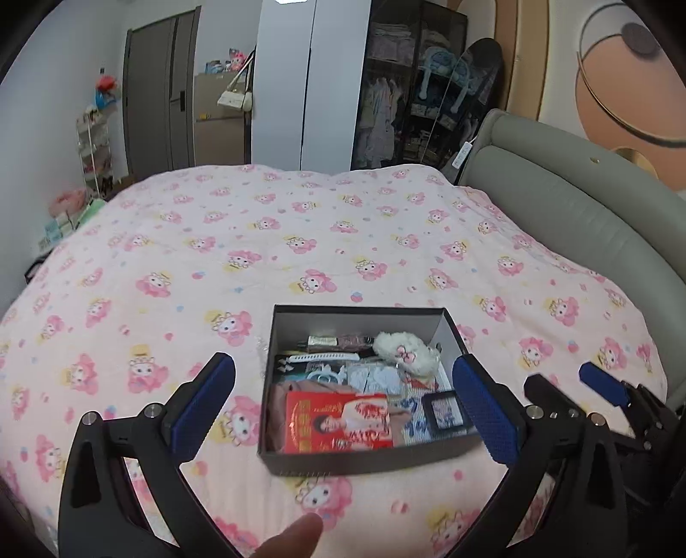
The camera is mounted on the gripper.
What's the camera depth reading for the open clothes rack seen at x=399, y=99? Answer in a sentence. Answer: The camera is separated from the open clothes rack seen at x=399, y=99 by 1610 millimeters.
Which has more distance from the camera: the white wardrobe seen at x=309, y=86 or the red packet seen at x=335, y=423? Answer in a sentence. Answer: Given the red packet seen at x=335, y=423 and the white wardrobe seen at x=309, y=86, the farther one from the lens is the white wardrobe.
Estimate the distance from the camera to the grey padded headboard seen at x=558, y=223. Answer in a sentence. Answer: The camera sees the grey padded headboard seen at x=558, y=223 at a depth of 732 millimeters.
If you measured from the camera, how much farther would the white fluffy plush seen at x=405, y=348 be than the dark open box seen at x=365, y=464? Answer in a sentence. Answer: The difference in camera distance, the white fluffy plush seen at x=405, y=348 minus the dark open box seen at x=365, y=464, is 136 millimeters.
In this image, which is closer: the dark door seen at x=159, y=95 or the pink cartoon-print bedspread seen at x=300, y=241? Answer in a sentence. Answer: In the comparison between the dark door seen at x=159, y=95 and the pink cartoon-print bedspread seen at x=300, y=241, the closer to the camera is the pink cartoon-print bedspread.
quick q: point x=415, y=61 farther from cam than point x=463, y=299? Write 1 for yes and 0 for no. Answer: 1
Could you estimate how far point x=341, y=147 is from the camera? Tell me briefly. Answer: The camera's distance to point x=341, y=147 comes out to 1776 millimeters.
